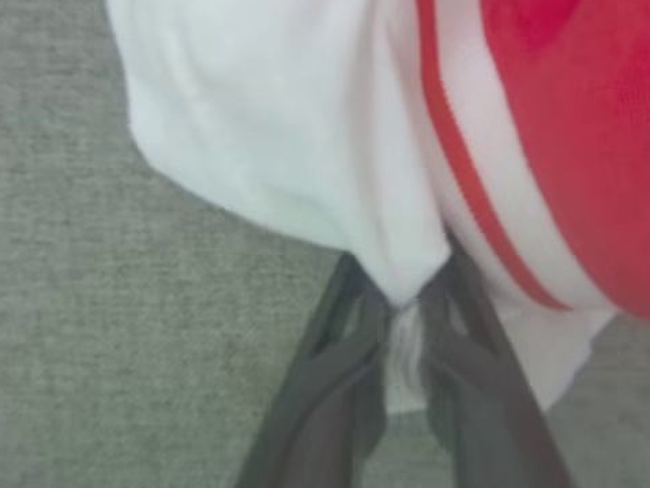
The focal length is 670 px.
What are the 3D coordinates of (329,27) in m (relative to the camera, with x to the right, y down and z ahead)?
(0.000, -0.027, 0.082)

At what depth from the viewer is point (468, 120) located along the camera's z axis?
0.09 metres

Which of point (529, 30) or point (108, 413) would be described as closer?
point (529, 30)

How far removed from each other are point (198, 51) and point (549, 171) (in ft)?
0.15

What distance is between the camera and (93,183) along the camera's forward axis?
0.11 metres

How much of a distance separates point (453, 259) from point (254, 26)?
0.130 ft

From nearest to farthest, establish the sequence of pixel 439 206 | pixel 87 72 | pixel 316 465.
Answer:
pixel 316 465 < pixel 439 206 < pixel 87 72

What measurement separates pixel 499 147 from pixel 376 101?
0.02 m

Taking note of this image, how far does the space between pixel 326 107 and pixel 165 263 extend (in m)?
0.04

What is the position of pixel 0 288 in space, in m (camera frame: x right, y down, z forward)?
(-0.052, 0.007, 0.119)

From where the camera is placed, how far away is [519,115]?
85 millimetres

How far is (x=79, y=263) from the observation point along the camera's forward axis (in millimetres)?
116

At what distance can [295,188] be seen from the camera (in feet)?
0.29

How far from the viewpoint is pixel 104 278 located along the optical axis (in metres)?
0.12

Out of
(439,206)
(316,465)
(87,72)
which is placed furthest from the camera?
(87,72)

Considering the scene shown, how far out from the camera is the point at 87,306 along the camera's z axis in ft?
0.38

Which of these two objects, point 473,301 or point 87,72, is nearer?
point 473,301

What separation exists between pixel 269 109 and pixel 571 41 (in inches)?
1.58

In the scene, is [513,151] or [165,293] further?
[165,293]

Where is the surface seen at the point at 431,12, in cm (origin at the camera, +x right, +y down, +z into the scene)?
(1.4, -3.0, 8.5)

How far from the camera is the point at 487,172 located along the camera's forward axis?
0.285ft

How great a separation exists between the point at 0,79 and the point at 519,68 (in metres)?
0.08

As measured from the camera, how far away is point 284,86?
8.3 centimetres
